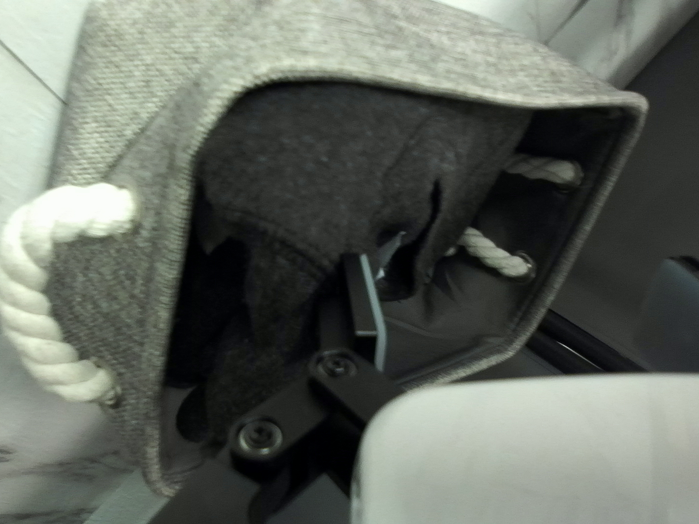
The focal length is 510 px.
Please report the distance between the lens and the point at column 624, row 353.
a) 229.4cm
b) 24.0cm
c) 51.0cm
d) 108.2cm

c)

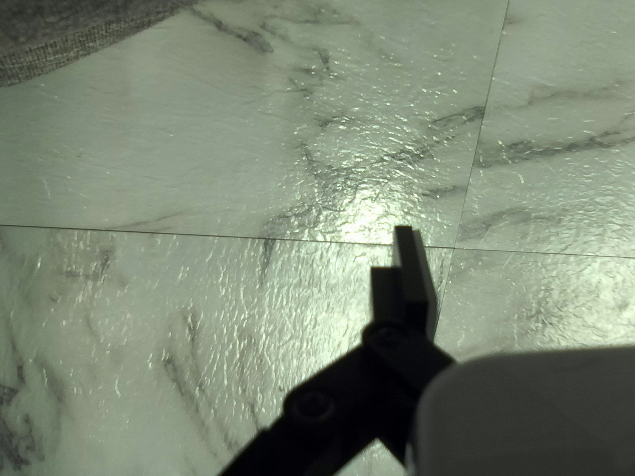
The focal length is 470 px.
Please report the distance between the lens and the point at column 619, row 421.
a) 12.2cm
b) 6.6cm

b)

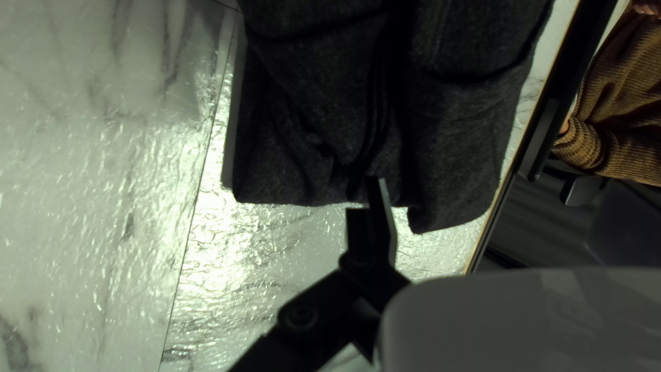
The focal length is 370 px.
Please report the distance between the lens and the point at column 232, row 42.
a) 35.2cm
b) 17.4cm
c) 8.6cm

b)

